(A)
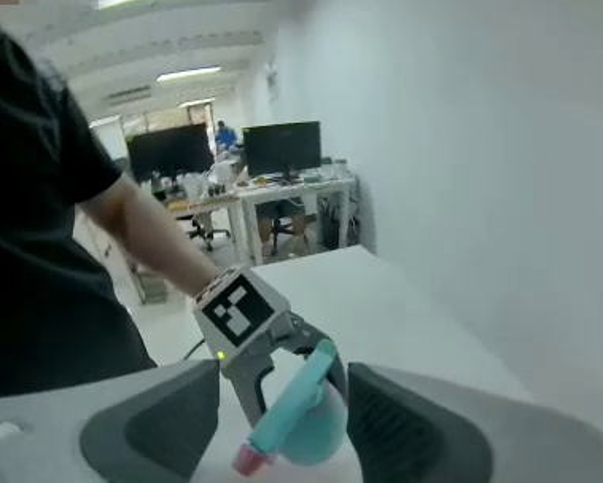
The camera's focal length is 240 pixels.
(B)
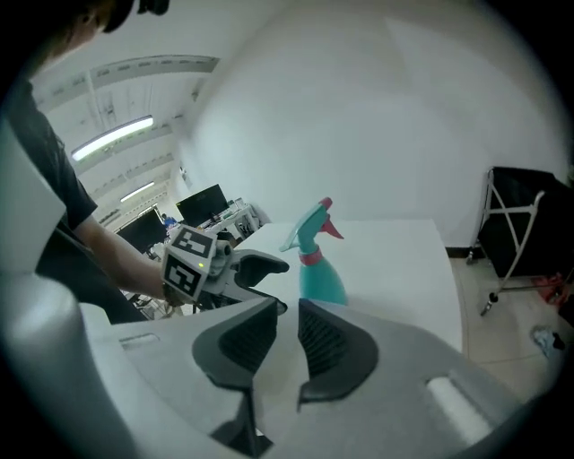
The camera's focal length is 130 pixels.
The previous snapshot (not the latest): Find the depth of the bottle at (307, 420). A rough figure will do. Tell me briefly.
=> Depth: 0.2 m.
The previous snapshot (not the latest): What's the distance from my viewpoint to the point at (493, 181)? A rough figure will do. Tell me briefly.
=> Around 0.9 m.
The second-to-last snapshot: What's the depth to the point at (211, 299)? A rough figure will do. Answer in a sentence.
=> That's 0.2 m.
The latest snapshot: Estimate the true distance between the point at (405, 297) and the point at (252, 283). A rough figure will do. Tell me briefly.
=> ~0.3 m
